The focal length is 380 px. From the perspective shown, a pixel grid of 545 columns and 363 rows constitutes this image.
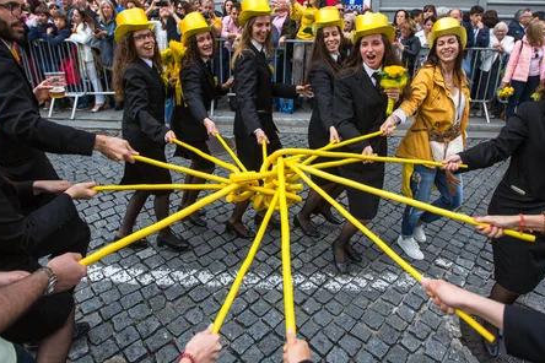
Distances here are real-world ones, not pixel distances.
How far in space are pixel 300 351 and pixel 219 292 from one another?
2.10m

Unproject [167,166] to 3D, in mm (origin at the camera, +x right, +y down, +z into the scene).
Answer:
(-790, -119, 2860)

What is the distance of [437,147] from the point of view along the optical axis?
146 inches

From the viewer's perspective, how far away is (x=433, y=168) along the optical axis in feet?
12.3

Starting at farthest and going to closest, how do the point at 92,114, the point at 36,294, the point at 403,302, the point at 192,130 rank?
the point at 92,114, the point at 192,130, the point at 403,302, the point at 36,294

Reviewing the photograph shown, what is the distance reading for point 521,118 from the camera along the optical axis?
286cm

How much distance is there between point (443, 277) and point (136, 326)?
2.84 meters

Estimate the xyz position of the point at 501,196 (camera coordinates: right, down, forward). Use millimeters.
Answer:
(1717, 108, 2970)

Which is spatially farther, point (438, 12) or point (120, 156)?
point (438, 12)

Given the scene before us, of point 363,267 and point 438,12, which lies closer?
point 363,267

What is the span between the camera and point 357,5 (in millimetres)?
12037

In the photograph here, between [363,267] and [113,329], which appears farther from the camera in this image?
[363,267]

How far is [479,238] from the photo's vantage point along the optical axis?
4525mm

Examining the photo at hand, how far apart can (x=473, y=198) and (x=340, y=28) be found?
10.0 ft

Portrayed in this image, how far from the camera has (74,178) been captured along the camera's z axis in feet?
18.4

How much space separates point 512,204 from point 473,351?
3.77 ft

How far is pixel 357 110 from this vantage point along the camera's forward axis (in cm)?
358

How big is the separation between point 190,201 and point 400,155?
239cm

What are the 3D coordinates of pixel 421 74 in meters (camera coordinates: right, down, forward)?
(1.40, -1.02, 3.62)

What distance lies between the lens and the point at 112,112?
8.43 meters

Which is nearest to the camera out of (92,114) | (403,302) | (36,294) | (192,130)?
(36,294)

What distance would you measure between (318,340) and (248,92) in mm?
2308

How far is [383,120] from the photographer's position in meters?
3.67
